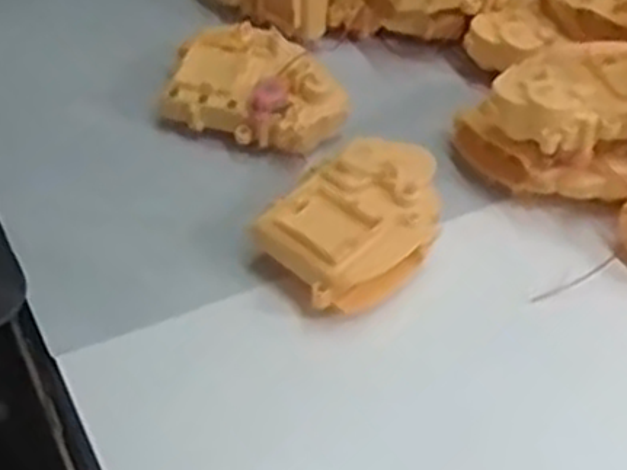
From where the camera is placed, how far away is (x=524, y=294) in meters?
0.502

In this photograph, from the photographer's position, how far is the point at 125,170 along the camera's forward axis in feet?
1.788

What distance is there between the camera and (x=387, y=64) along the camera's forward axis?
2.049ft

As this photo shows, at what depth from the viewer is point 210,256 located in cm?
50.3

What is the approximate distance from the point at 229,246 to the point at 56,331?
0.093 meters

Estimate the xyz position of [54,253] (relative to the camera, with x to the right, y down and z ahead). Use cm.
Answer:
(-12.6, 0.8, 50.5)

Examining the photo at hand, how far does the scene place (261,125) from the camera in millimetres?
537

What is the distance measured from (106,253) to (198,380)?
8.4 cm

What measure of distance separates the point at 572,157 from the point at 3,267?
0.904 feet

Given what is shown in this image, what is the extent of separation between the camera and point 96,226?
0.520 meters

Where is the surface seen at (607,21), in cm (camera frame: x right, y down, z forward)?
(16.9, -12.3, 58.6)

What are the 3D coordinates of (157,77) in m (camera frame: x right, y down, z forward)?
(-0.087, -0.088, 0.573)

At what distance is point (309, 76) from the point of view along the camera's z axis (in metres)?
0.539

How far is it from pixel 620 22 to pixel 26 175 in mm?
341

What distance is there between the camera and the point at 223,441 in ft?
1.468

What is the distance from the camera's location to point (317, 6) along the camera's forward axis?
0.601 m
